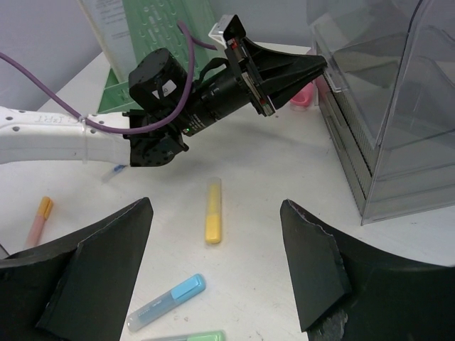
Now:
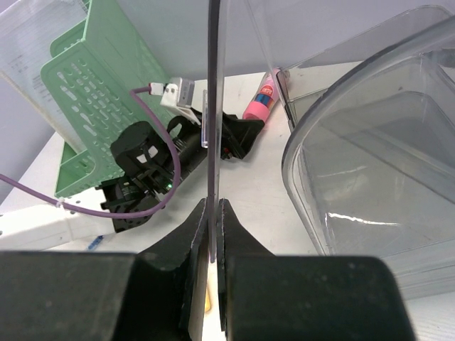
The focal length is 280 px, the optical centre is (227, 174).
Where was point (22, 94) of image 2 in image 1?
[84, 11]
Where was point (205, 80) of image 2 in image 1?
hidden
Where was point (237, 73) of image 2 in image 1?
[287, 42]
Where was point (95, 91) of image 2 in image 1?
[164, 21]
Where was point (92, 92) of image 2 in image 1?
[161, 22]
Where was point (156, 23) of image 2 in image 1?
out of view
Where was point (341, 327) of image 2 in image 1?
on the gripper
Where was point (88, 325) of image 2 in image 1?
on the gripper
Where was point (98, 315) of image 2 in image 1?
on the gripper
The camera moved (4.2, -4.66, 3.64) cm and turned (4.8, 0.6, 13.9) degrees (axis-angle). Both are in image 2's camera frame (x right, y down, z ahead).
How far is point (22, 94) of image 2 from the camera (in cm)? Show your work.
In image 1: (84, 11)
Lens distortion: small
Corrected for the turn = (84, 11) rotated by (-4.8, -0.6, -13.9) degrees = (55, 77)
Shift in x = 55 − 22 = 33 px
Pixels from centre = 55 − 227 = -172 px
Depth = (focal length × move right − pixels from centre × move ahead) ÷ shift = (280 × 4.2 − (-172) × 3.64) ÷ 33 = (1176 − (-626.08)) ÷ 33 = 1802.08 ÷ 33 = 54.6 cm
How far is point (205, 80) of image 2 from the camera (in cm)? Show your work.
In image 1: hidden, so can't triangulate
Depth by eye ≈ 69.6 cm
